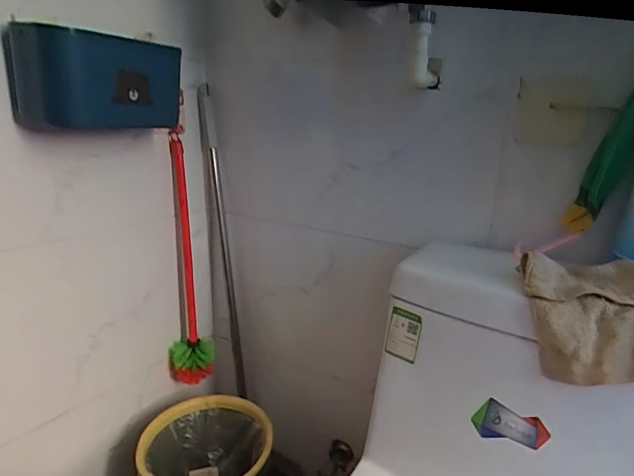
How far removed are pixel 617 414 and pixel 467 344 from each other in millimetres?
165

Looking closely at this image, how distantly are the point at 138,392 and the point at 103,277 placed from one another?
0.870 feet

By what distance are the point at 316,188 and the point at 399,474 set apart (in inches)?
22.68

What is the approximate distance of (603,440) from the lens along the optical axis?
458 mm

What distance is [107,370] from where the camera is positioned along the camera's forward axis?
844 mm

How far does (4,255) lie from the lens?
0.72m

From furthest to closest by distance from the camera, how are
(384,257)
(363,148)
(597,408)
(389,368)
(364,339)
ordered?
(364,339)
(384,257)
(363,148)
(389,368)
(597,408)

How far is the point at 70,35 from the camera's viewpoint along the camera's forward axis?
589mm

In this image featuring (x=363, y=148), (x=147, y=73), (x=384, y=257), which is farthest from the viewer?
(x=384, y=257)

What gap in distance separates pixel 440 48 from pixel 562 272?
0.35 meters

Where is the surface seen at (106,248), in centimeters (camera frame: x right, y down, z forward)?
(-35.1, 1.8, 78.3)

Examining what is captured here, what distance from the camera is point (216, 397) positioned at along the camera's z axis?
3.070ft

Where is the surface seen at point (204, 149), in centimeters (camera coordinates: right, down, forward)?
(-23.0, -18.3, 94.9)

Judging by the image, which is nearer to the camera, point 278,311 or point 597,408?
point 597,408

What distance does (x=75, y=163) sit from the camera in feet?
2.32

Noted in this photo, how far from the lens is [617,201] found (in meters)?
0.54

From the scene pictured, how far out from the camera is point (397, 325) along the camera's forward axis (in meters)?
0.58

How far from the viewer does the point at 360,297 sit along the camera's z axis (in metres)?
0.89

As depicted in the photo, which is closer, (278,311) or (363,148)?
(363,148)

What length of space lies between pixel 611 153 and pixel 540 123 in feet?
0.46

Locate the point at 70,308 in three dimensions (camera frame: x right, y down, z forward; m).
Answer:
(-0.410, 0.118, 0.784)

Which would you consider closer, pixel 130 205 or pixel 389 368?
pixel 389 368

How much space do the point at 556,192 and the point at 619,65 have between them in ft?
0.82
